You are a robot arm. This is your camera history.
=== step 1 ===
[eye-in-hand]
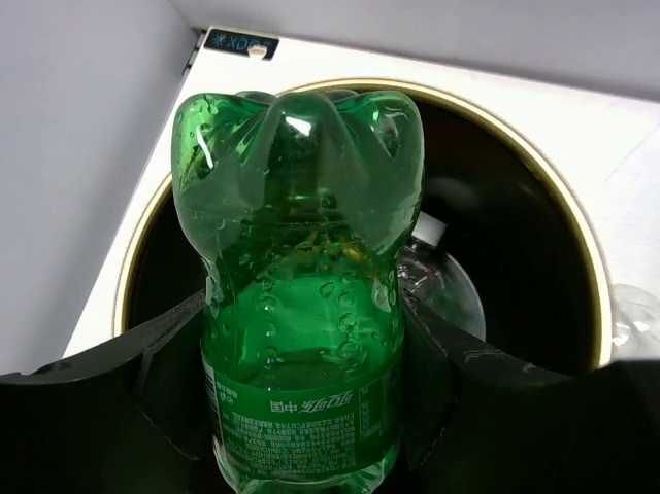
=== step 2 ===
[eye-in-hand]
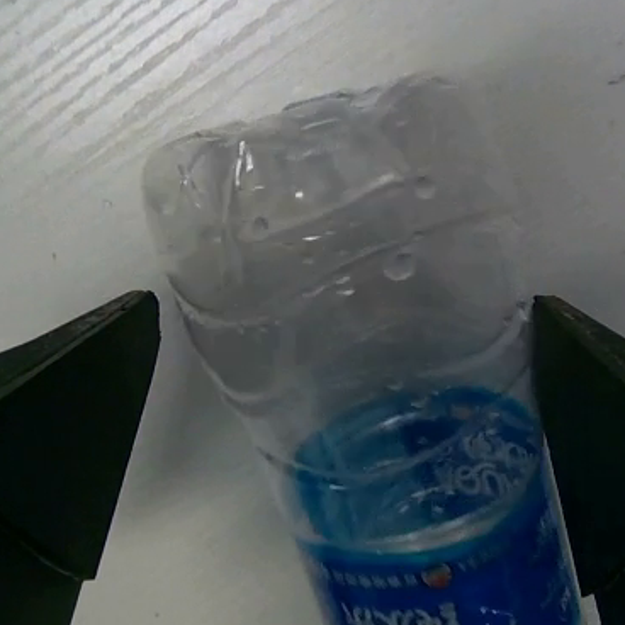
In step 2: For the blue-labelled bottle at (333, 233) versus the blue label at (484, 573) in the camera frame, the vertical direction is up.
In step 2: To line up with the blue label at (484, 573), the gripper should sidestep right.
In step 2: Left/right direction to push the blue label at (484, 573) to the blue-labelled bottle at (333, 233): left.
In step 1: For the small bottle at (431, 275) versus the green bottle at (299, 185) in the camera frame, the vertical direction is down.
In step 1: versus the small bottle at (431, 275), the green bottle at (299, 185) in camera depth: closer
